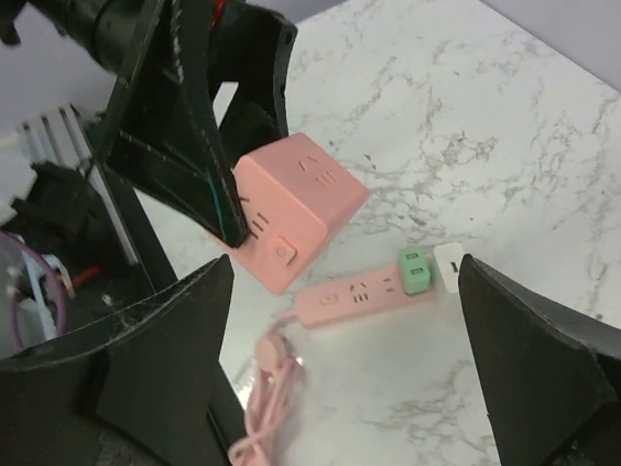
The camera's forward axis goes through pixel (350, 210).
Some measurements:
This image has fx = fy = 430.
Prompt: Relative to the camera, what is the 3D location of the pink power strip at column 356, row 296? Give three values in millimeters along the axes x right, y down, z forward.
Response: (7, 99, 493)

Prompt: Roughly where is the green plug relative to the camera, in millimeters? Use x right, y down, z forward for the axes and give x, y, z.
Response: (68, 63, 457)

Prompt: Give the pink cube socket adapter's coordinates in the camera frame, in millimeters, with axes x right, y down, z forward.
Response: (-25, -6, 212)

